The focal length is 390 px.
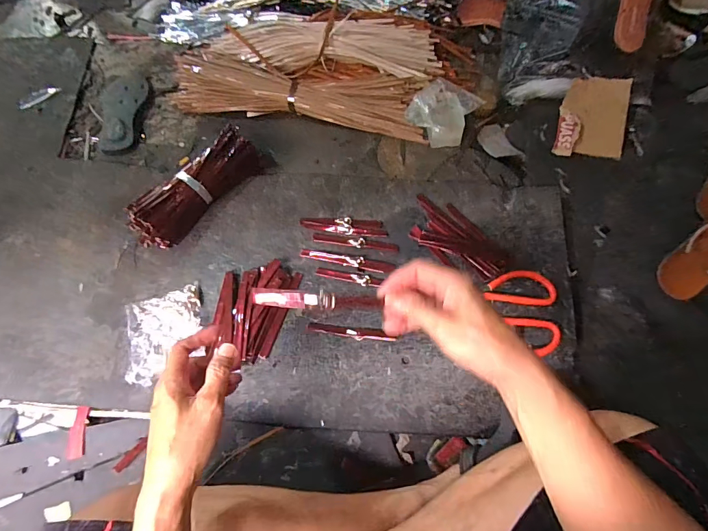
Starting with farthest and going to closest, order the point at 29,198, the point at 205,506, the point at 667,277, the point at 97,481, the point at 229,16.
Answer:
1. the point at 229,16
2. the point at 29,198
3. the point at 667,277
4. the point at 97,481
5. the point at 205,506

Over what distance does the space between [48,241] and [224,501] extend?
56.9 centimetres

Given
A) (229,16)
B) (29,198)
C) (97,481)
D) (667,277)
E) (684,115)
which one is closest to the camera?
(97,481)

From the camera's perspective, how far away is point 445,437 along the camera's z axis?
548mm

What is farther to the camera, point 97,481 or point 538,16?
point 538,16

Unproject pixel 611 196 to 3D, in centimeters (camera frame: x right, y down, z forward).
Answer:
(46.5, -12.4, 69.8)

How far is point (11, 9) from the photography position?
1019mm

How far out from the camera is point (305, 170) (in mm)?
731

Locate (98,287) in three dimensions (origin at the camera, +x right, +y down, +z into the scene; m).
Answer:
(-0.424, 0.037, 0.644)

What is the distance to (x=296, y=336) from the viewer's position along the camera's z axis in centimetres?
59.7

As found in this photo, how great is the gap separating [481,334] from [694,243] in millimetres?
528

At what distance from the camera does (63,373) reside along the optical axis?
1.918 ft

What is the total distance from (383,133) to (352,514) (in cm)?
65.5

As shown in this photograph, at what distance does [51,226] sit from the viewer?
69.1cm

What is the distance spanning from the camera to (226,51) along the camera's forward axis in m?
0.848

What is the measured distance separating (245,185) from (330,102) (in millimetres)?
253

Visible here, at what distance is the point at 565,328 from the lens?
1.909ft

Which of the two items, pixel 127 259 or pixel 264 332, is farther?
pixel 127 259

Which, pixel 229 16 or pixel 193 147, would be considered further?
pixel 229 16

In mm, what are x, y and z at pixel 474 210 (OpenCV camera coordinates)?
(207, -94, 664)

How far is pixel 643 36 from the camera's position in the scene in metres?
0.726

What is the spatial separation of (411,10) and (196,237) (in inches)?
27.31

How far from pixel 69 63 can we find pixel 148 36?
192mm
